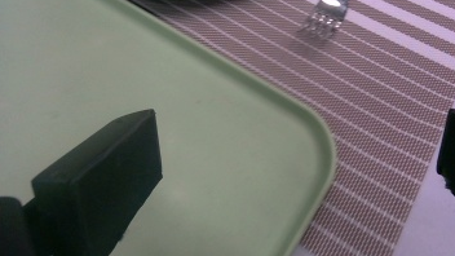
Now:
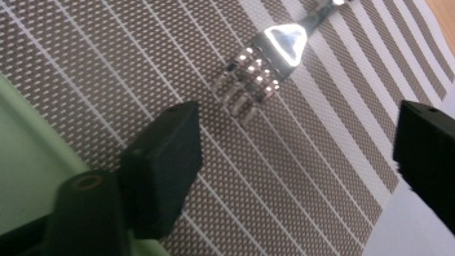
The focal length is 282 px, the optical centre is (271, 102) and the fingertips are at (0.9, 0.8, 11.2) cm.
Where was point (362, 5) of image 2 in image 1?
out of view
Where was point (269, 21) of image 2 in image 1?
out of view
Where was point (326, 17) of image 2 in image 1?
out of view
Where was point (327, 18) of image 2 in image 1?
out of view
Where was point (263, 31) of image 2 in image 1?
[317, 3]
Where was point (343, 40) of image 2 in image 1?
out of view
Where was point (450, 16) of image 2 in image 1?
out of view
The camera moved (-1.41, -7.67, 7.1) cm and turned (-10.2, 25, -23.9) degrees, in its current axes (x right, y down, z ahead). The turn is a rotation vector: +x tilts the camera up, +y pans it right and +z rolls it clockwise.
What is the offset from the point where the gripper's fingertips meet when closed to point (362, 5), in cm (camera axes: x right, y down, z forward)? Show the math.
Match in image 1: out of view, so can't triangulate
Depth: about 17.4 cm
Right of the camera = (x - centre x) * depth / focal length = (362 - 271) * 17.4 / 282 = 5.6 cm
Down from the camera = (y - centre y) * depth / focal length = (5 - 102) * 17.4 / 282 = -6.0 cm
From the fingertips = (right, down, depth) - fingertips = (5.6, -6.0, 17.4) - (0.9, 0.8, 11.2) = (4.7, -6.8, 6.2) cm
Between the fingers? no
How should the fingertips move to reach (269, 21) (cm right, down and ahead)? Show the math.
Match in image 1: out of view, so can't triangulate
Depth: about 13.1 cm
Right of the camera = (x - centre x) * depth / focal length = (269 - 271) * 13.1 / 282 = -0.1 cm
Down from the camera = (y - centre y) * depth / focal length = (21 - 102) * 13.1 / 282 = -3.8 cm
From the fingertips = (right, down, depth) - fingertips = (-0.1, -3.8, 13.1) - (0.9, 0.8, 11.2) = (-1.0, -4.6, 1.9) cm
Between the fingers? no
